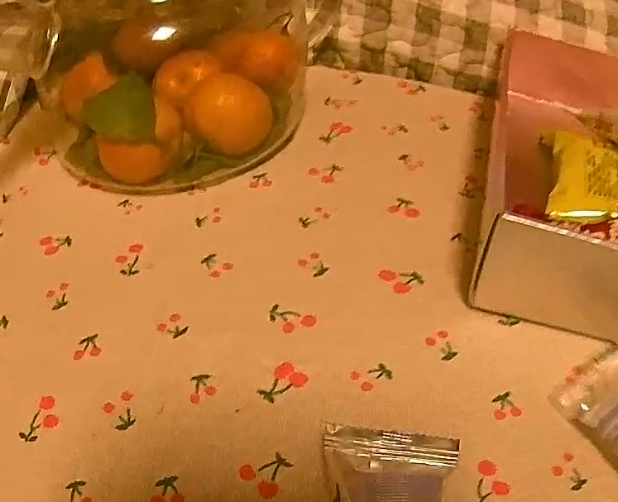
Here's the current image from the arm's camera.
Can you tell me which is farther away, the spot at (x=387, y=150) or the spot at (x=476, y=306)?
[a] the spot at (x=387, y=150)
[b] the spot at (x=476, y=306)
[a] the spot at (x=387, y=150)
Kindly provide the distance between the spot at (x=521, y=287) and the spot at (x=566, y=491).
[a] 3.6 centimetres
[b] 16.8 centimetres
[c] 7.7 centimetres
[c] 7.7 centimetres
From the camera's point of view, which is nearer: the spot at (x=510, y=132) or the spot at (x=83, y=123)?
[a] the spot at (x=510, y=132)
[b] the spot at (x=83, y=123)
[b] the spot at (x=83, y=123)
is the spot at (x=566, y=491) behind the spot at (x=521, y=287) depth-wise
[a] No
[b] Yes
[a] No
From where this photo was taken, how far away is the spot at (x=112, y=334)?
[a] 22.3 centimetres
[b] 13.4 centimetres
[a] 22.3 centimetres
